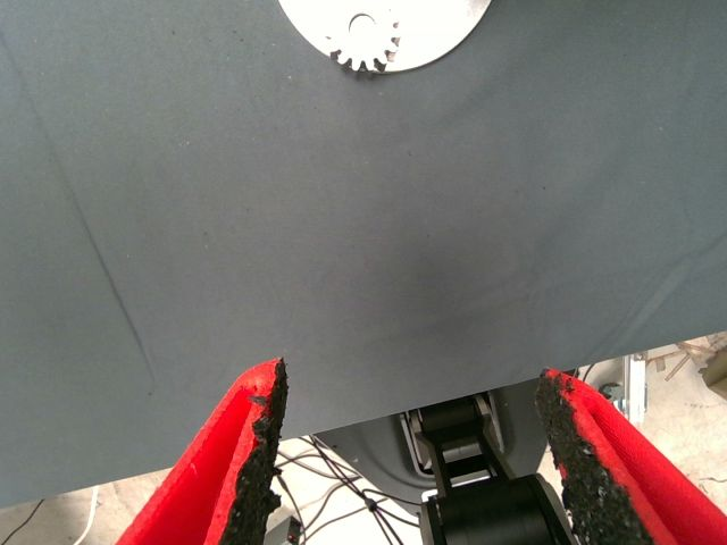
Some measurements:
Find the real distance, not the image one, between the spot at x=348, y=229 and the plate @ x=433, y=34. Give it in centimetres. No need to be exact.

13cm

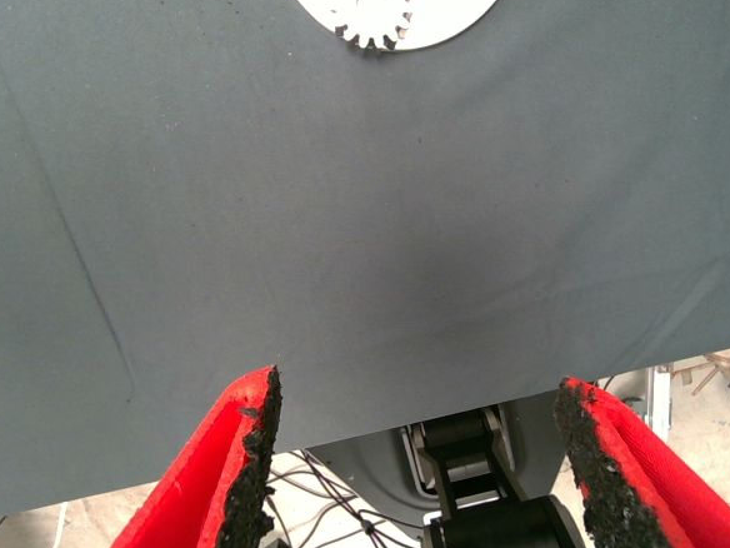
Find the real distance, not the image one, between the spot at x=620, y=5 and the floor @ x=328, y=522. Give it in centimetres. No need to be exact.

154cm

